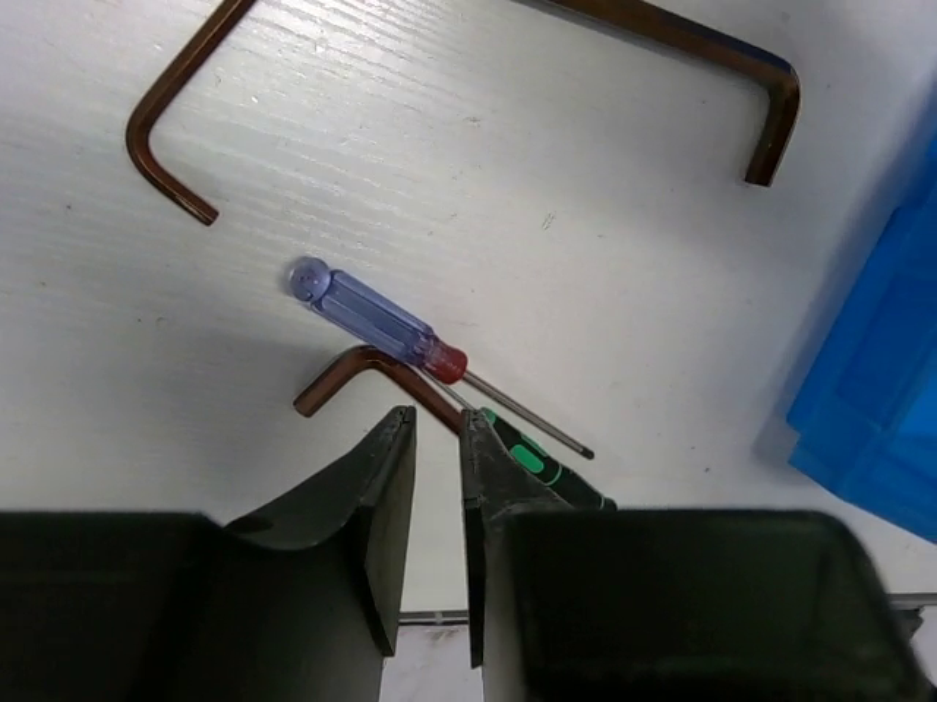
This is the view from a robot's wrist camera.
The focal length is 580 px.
Should a planner that only sees the left half of the picture be able to grasp the brown hex key seen at column 154, row 95?
Answer: Yes
If something moved straight from the lens to each object at the same pace, which trip, to the dark green-marked screwdriver seen at column 558, row 476 or the brown hex key seen at column 154, row 95, would be slower?
Answer: The dark green-marked screwdriver
If the arm must stay on the far side of the dark green-marked screwdriver seen at column 558, row 476 from the brown hex key seen at column 154, row 95, which side of the dark green-marked screwdriver seen at column 558, row 476 should it be on, left or right?
Answer: Right
